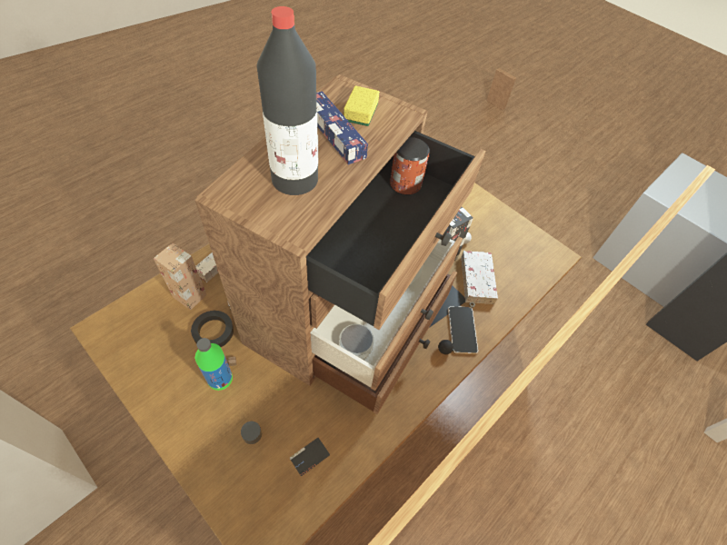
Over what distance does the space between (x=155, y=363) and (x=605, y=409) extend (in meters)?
1.957

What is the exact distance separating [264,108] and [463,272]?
93.3 cm

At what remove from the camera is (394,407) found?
4.125ft

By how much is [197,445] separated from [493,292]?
927mm

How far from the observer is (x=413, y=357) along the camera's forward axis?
1.343 m

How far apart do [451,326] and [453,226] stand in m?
0.294

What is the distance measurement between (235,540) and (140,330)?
2.037 feet

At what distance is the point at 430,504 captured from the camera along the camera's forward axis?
1918 millimetres

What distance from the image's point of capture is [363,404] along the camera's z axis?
1233 millimetres

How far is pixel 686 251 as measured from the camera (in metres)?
2.277

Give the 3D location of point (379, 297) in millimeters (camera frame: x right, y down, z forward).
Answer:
(27, 42, 800)

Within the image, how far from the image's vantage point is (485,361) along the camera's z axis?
7.529ft

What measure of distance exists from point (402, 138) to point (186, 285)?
28.47 inches

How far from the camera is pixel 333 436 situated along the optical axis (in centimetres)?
120.4

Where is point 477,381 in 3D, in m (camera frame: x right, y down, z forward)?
(0.539, 0.513, 2.236)

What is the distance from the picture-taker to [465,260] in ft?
4.946

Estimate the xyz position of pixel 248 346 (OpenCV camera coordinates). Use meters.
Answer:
(-0.320, 0.206, 1.317)

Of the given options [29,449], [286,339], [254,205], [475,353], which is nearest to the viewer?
[254,205]

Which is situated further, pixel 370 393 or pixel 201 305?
pixel 201 305

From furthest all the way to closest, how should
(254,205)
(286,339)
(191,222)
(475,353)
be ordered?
(191,222) > (475,353) > (286,339) > (254,205)

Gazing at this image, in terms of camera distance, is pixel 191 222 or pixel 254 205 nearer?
pixel 254 205

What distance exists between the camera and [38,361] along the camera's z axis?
215.2 cm
